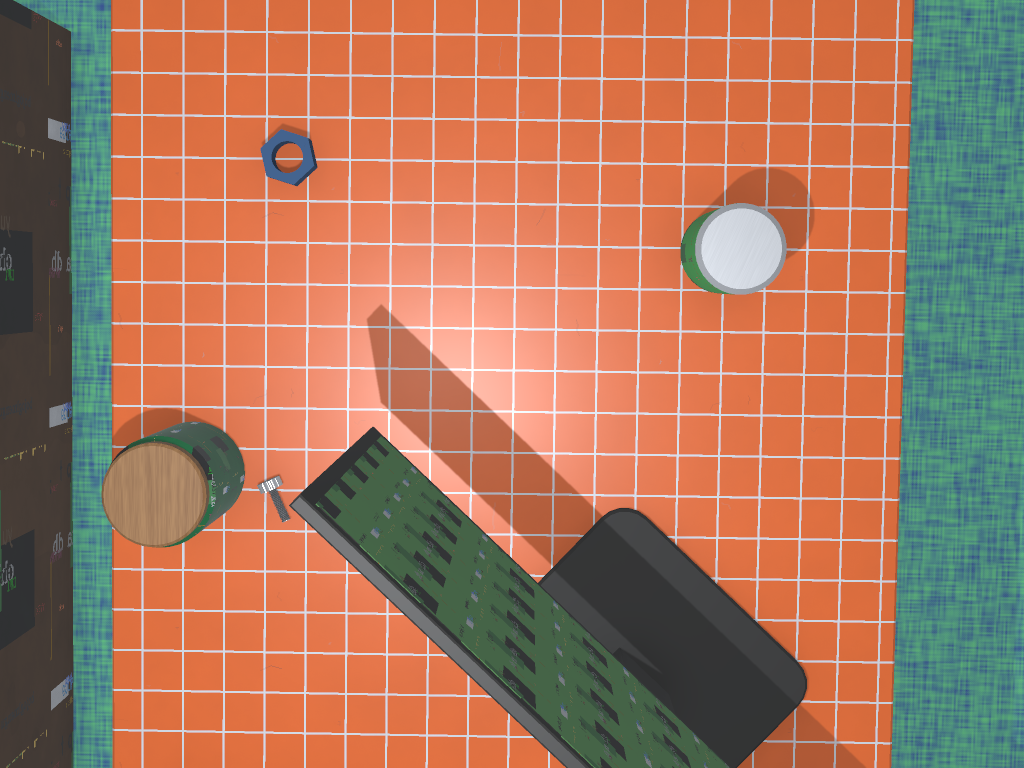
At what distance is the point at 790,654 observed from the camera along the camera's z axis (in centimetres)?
127.5

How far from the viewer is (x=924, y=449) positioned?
7.117ft

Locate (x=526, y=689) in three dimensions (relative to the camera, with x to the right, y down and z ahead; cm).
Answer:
(0.7, 15.7, 81.0)

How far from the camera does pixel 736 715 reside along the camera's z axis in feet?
4.171

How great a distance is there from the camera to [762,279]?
1137 mm

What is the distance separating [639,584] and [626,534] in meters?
0.042

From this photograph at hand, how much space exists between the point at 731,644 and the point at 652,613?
0.224 feet

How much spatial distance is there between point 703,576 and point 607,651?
0.545ft

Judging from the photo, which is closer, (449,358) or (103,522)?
(449,358)

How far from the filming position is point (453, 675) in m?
1.282

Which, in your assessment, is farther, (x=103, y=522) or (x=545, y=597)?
(x=103, y=522)

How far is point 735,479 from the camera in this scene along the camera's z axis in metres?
1.269

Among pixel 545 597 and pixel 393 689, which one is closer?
pixel 545 597

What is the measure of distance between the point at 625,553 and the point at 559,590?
0.061 meters

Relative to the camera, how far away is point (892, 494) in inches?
49.94

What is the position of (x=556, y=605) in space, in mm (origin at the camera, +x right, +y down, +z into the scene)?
(31, 157, 1115)

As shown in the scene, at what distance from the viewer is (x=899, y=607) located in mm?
2184
